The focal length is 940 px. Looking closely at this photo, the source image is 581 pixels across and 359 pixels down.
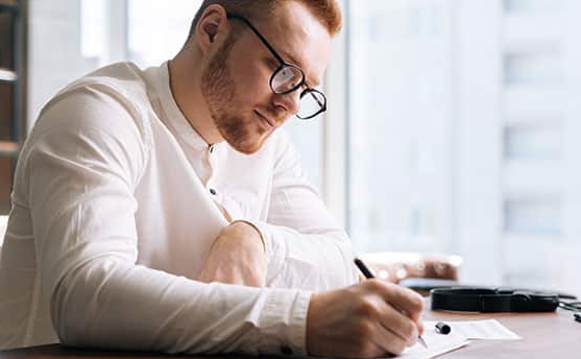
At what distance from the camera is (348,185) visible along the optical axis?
566 cm

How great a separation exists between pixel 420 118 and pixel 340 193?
69cm

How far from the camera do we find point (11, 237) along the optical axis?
5.05ft

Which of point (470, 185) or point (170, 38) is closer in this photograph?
point (470, 185)

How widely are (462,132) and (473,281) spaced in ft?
2.64

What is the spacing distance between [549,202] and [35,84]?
305cm

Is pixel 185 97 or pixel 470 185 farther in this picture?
pixel 470 185

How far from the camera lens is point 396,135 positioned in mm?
5415

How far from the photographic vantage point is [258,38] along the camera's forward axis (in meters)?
1.63

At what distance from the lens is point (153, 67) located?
1.77 metres

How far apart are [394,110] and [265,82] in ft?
12.7

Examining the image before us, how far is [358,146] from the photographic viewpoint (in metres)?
5.63

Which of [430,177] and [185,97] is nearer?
[185,97]

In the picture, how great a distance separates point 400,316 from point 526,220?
3866 millimetres

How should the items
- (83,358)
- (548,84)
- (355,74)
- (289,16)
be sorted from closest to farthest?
1. (83,358)
2. (289,16)
3. (548,84)
4. (355,74)

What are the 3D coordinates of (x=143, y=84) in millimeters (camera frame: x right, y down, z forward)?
(-262, -170, 1684)

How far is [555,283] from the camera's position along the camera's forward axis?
4728mm

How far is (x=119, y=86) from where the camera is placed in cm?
156

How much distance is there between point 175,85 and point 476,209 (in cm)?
354

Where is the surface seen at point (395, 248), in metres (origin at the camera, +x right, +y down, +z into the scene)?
(0.61, 0.40, 5.43)

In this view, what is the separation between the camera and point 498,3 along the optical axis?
499 centimetres

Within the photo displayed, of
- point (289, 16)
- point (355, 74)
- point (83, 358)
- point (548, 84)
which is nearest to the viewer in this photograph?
point (83, 358)

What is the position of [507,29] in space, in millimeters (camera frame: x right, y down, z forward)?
(1137, -784, 4937)
